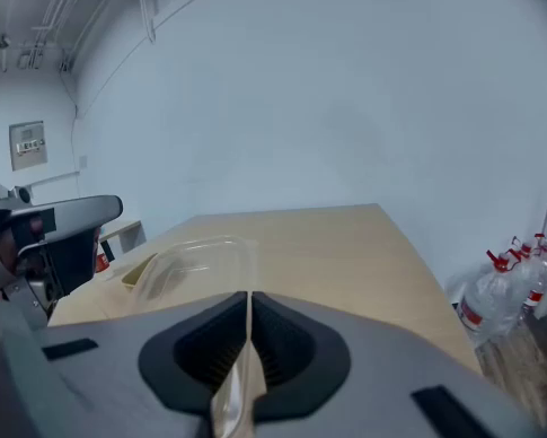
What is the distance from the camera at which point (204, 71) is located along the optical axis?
693 millimetres

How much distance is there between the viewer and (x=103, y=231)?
1.114 m

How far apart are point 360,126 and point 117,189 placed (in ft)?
6.598

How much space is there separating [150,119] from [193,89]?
432mm

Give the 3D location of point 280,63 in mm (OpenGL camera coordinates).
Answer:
(55, 711, -614)

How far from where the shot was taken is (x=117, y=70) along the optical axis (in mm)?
778

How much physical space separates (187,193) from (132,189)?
27.46 inches

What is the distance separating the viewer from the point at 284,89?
66.0 cm

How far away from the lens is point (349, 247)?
1.494 feet

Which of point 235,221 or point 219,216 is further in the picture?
point 219,216

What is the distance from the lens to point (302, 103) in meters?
0.668

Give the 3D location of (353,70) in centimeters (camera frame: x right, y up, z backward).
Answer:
(36.7, 62.1, -55.8)

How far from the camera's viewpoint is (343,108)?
0.636 metres

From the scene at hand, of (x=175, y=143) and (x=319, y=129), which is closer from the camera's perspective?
(x=319, y=129)

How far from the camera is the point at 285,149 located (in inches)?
30.15

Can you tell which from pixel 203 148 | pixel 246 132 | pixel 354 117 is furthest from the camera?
pixel 203 148

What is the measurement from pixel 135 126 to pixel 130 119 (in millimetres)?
111

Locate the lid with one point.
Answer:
[191, 259]
